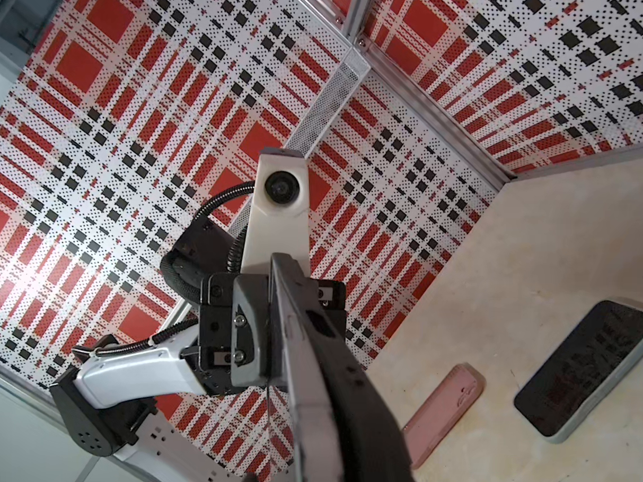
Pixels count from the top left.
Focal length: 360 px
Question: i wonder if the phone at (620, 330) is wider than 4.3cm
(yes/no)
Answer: yes

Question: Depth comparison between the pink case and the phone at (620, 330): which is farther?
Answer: the pink case

